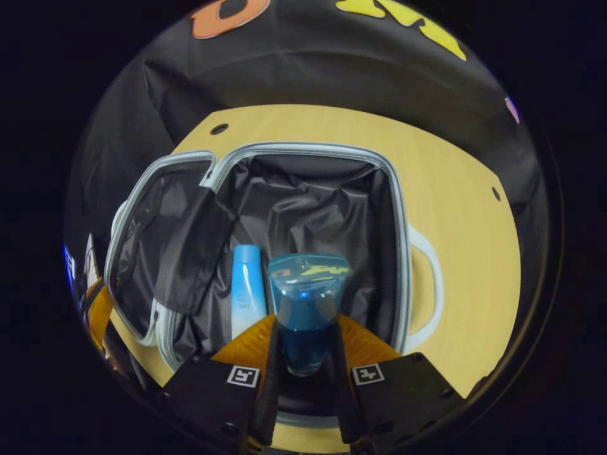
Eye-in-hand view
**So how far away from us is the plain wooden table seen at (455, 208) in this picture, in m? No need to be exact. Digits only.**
0.32

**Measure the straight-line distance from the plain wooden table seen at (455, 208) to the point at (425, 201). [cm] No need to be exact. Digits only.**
7

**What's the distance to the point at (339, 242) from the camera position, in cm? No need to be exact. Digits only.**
27

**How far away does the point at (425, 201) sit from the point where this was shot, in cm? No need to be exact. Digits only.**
33

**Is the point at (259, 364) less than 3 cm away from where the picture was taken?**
no

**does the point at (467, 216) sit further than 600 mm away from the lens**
no

